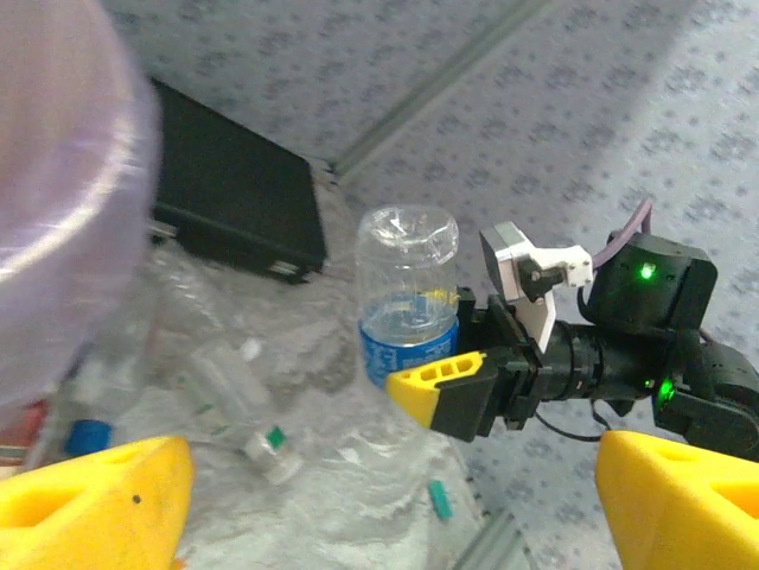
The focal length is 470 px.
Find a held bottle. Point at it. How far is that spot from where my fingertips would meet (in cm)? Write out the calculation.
Where the fingertips would meet: at (391, 460), depth: about 9.3 cm
Held bottle: at (409, 297), depth: about 28.9 cm
Forward = object depth - fingertip depth = 28.9 - 9.3 = 19.6 cm
Right of the fingertips: about 1.4 cm
Down from the fingertips: about -2.8 cm
Total distance = sqrt(forward^2 + right^2 + down^2) = sqrt(19.6^2 + 1.4^2 + (-2.8)^2) = 19.8 cm
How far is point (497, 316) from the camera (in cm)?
32.9
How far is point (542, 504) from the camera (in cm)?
79.0
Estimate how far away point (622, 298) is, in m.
0.316
